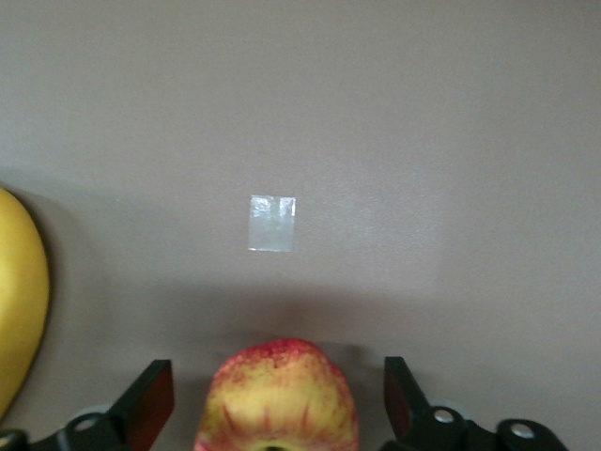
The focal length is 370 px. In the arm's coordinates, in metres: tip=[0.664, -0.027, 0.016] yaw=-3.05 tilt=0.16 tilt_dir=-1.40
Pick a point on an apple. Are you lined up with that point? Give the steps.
Apple: at (279, 396)
Going straight down, the gripper lands at: (280, 367)
Offset right in the picture ≈ 0.002 m
Offset up in the picture ≈ -0.005 m
Picture right, in the arm's axes = (cos(yaw), sin(yaw)) = (cos(-3.05), sin(-3.05)) = (-0.996, -0.091)
Picture up, in the arm's axes = (-sin(yaw), cos(yaw)) = (0.091, -0.996)
Move = offset right * picture right + offset up * picture up = 0.002 * (-0.996, -0.091) + (-0.005) * (0.091, -0.996) = (-0.002, 0.005) m
Goal = tip + move = (0.664, -0.027) + (-0.002, 0.005) = (0.662, -0.022) m
Length of the move = sqrt((-0.002)^2 + 0.005^2) = 0.005 m
Lined up (within 0.02 m)? 0.005 < 0.02, so yes
